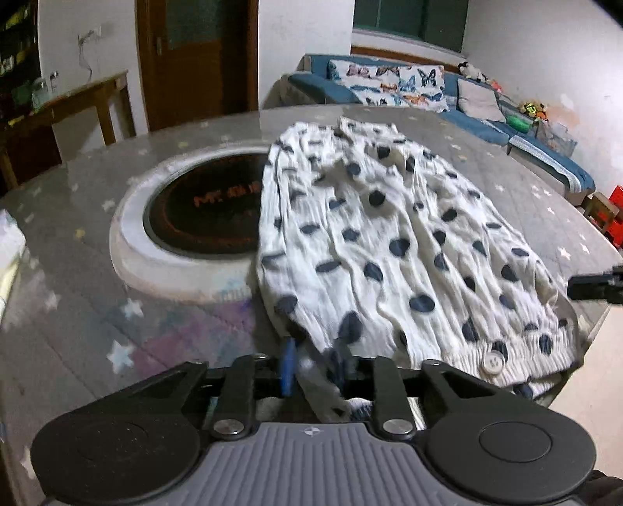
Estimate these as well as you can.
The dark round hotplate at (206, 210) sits 294 mm from the camera.
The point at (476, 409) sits 62 mm from the camera.
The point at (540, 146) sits 1848 mm from the camera.
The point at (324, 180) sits 324 mm from the camera.
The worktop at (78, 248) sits 241 mm from the camera.
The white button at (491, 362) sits 161 mm from the camera.
